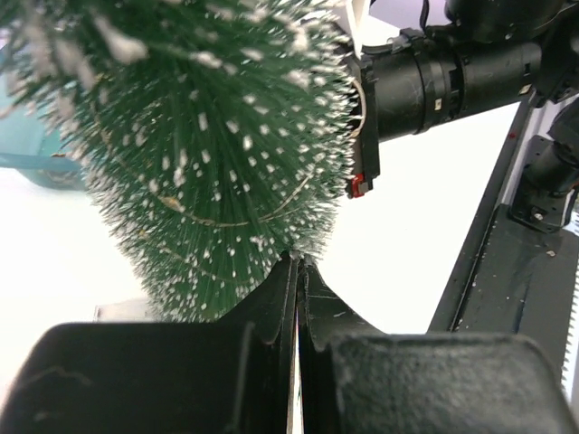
Along the viewing direction, how far away is the point at <261, 310>, in centimeters?

~8.6 cm

How much further from the lens than the tree at <208, 136> is the point at <472, 273>, in centimeters?

~32.8 cm

Is the point at <277, 189> or the point at <356, 34> the nearer one?

the point at <277, 189>

What depth does the camera see the point at <17, 320> at, in centimeters?

~35.0 cm

What distance is the point at <418, 109> from the camera at, in centimeters?

~20.9 cm

Please tell me the depth of the point at <83, 210> as seen from the camera. (Unit: centimeters)

~42.5 cm

